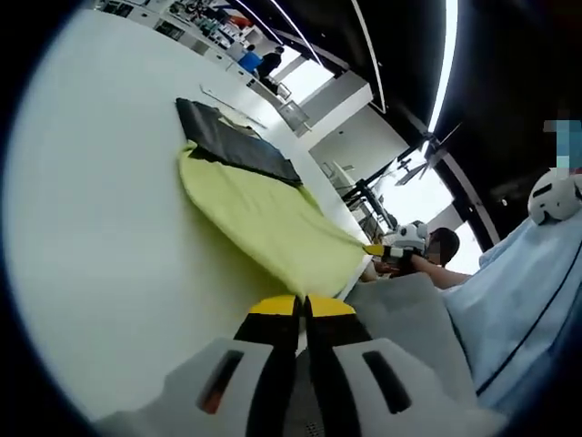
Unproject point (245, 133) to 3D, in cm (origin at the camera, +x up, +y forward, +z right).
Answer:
(18.5, 40.2, -12.7)

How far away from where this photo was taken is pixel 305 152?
95.1 cm

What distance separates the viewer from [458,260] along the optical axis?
139.34 inches

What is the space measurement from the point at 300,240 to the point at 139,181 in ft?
0.76

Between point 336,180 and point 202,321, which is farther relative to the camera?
point 336,180

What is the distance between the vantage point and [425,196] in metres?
3.97

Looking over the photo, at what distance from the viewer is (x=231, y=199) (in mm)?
210

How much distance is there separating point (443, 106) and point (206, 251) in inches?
124.85

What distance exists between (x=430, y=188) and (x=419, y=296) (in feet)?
15.69

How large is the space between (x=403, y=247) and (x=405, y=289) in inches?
5.95

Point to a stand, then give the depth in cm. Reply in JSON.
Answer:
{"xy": [362, 187], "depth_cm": 113.2}

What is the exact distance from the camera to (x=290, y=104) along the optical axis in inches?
107.16

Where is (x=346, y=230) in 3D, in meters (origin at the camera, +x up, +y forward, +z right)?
(-0.058, 0.637, 0.159)

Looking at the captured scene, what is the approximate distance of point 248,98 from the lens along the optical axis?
0.74 meters

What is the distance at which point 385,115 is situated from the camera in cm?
445.1

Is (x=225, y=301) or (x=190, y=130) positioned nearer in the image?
(x=225, y=301)

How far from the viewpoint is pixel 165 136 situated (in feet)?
0.65

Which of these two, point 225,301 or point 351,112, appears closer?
point 225,301
